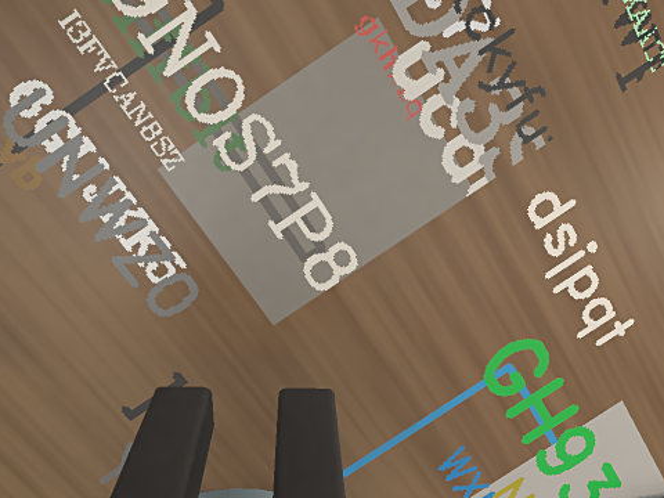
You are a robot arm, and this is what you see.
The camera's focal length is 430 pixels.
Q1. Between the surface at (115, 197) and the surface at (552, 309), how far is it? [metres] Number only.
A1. 0.147

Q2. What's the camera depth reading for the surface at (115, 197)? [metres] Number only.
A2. 0.123

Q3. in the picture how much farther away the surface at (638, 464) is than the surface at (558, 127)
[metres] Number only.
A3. 0.034

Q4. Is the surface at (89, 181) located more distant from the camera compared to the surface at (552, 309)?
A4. no

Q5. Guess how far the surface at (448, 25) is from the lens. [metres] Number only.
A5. 0.128

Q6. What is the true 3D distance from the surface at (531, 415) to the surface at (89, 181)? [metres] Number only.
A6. 0.169

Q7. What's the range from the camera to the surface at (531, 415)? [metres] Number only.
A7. 0.162

